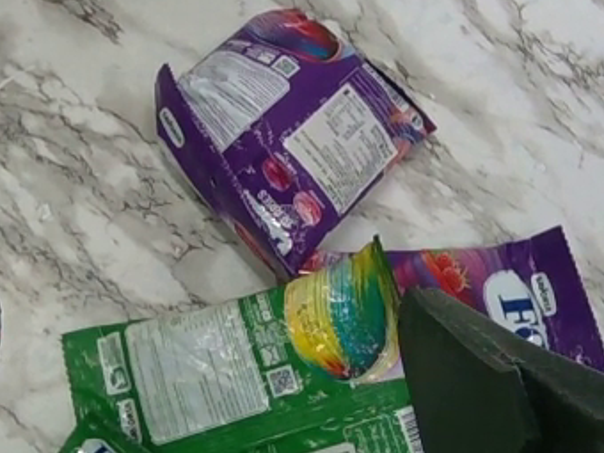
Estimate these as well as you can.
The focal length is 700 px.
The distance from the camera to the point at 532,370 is 9.9 cm.
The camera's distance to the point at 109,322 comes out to 34.5 cm.
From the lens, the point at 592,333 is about 37.9 cm away.
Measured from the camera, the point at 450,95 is 45.3 cm away.
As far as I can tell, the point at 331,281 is 33.0 cm from the camera.
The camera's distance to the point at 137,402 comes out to 32.3 cm.
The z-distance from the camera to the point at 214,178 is 35.8 cm.
